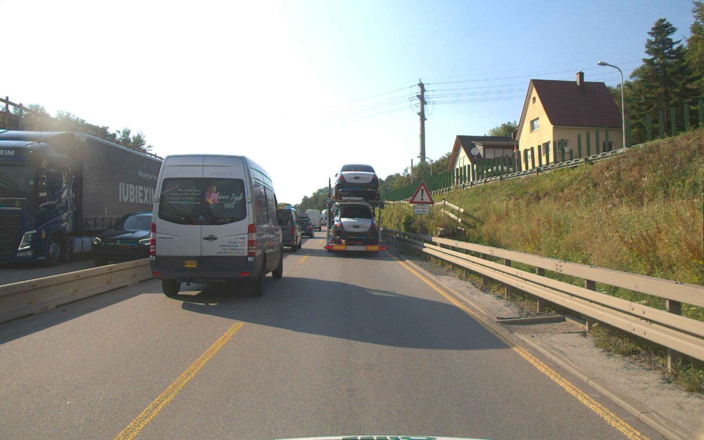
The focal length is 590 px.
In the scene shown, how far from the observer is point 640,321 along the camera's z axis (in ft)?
19.6

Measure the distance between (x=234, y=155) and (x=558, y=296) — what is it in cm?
577

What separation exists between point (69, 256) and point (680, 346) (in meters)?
18.0

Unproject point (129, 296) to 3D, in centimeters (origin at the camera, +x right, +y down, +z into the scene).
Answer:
(-449, 149, 1163)

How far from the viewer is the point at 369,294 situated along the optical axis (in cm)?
1208

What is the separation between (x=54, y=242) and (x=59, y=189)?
152 cm

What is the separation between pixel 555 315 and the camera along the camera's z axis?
9.27m

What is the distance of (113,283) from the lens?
12403 mm

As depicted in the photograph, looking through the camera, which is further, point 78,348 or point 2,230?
point 2,230

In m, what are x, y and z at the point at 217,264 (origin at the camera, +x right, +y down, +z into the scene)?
(-2.41, 0.78, 10.16)

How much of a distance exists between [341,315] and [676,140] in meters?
18.5

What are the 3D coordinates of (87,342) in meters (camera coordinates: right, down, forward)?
(-3.33, 1.48, 7.29)

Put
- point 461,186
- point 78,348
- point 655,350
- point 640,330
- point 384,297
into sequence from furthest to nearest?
1. point 461,186
2. point 384,297
3. point 78,348
4. point 655,350
5. point 640,330

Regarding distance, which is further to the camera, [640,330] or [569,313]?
[569,313]

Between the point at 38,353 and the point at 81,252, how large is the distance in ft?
46.1

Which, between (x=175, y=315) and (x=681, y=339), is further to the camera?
(x=175, y=315)

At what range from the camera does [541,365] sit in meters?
6.30

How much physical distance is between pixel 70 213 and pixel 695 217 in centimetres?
1724

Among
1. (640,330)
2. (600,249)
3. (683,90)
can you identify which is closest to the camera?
(640,330)

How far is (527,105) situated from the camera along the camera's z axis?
62204 mm

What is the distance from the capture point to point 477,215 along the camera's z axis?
29.2m

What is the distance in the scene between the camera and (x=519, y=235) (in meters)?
20.1

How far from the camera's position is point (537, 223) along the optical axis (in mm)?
19827
